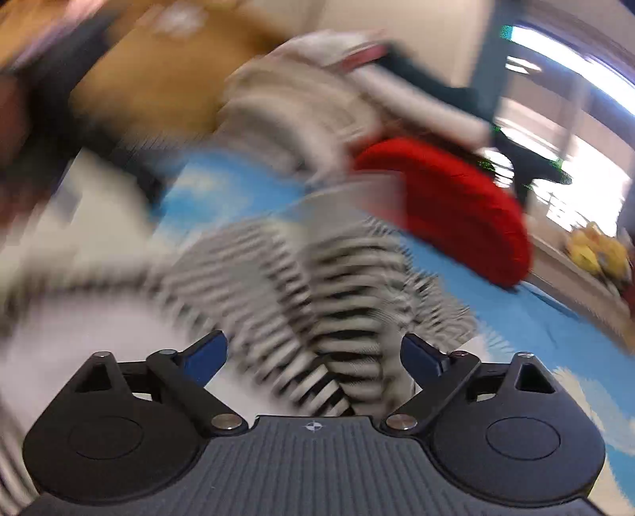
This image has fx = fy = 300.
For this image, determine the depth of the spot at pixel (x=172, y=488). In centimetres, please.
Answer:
3.5cm or so.
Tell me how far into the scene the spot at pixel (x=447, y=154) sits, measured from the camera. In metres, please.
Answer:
0.676m from the camera.
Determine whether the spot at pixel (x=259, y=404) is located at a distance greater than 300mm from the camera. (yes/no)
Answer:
no
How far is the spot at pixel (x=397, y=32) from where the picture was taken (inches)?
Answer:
Close to 42.0in.
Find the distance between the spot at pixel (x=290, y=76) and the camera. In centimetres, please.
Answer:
Looks like 86.0cm.
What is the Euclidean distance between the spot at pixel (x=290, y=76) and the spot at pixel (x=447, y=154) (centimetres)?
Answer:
Around 58.5cm, point to point.
